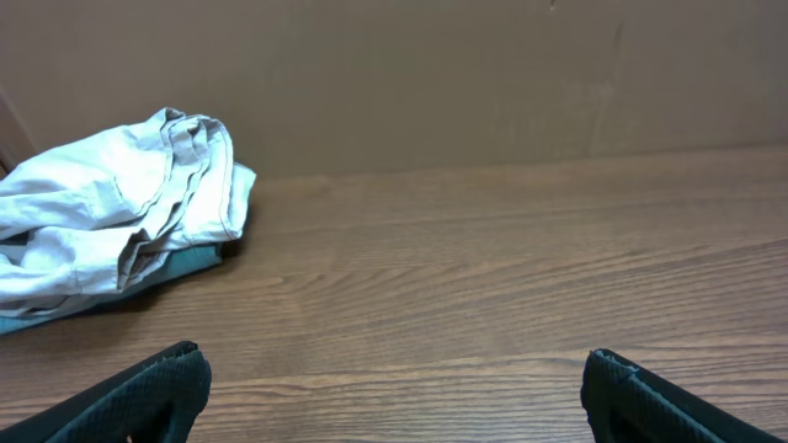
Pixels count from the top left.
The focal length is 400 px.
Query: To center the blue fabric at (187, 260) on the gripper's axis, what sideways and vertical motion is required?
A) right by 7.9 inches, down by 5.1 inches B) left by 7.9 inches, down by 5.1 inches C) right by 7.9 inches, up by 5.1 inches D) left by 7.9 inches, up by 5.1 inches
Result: B)
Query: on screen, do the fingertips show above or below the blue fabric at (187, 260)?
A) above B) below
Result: B)
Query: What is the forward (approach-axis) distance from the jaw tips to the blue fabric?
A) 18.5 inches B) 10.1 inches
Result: B)
